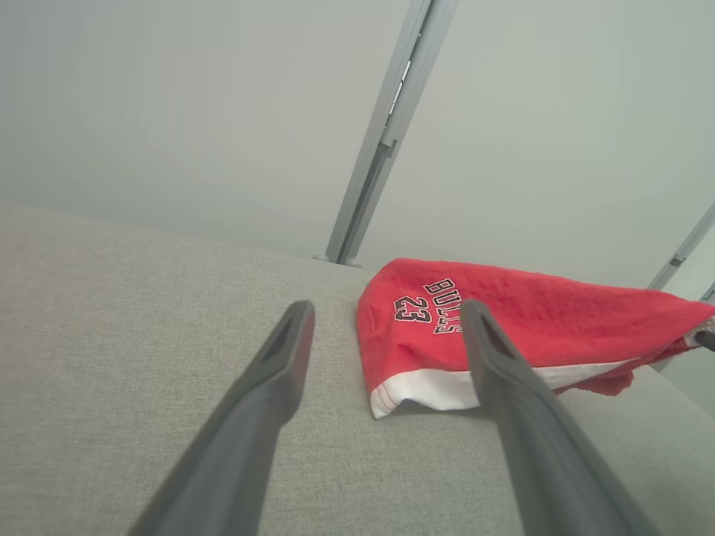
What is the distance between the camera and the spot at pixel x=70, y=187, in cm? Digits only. 57.7
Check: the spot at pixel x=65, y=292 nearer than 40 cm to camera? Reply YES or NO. YES
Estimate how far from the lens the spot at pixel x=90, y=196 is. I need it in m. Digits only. 0.590
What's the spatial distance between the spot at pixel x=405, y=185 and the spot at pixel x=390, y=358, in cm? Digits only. 52.0
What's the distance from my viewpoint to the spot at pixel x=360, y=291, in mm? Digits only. 405
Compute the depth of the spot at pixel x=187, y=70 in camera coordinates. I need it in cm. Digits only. 54.4
